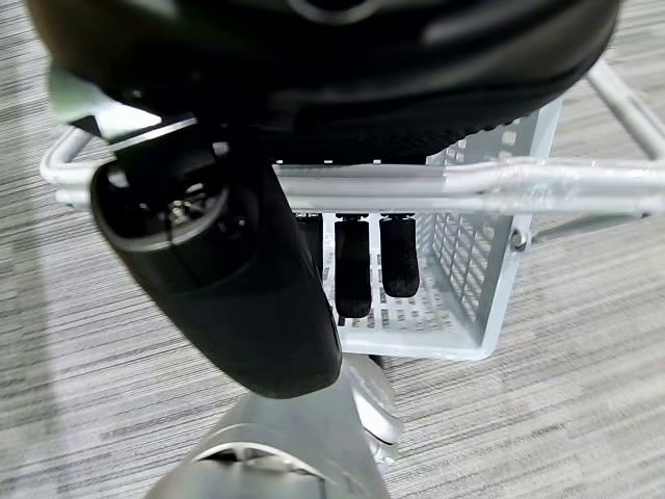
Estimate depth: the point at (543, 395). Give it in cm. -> Relative to the camera, the point at (543, 395) sits at a depth of 58.9 centimetres.
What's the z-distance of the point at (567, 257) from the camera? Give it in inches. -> Looking through the camera, the point at (567, 257) is about 25.3 inches away.
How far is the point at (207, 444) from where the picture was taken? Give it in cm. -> The depth of the point at (207, 444) is 17.6 centimetres.
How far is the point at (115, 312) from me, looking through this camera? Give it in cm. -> The point at (115, 312) lies at roughly 64.3 centimetres from the camera.
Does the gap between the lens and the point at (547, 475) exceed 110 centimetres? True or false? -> false
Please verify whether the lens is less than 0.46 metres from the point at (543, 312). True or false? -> false
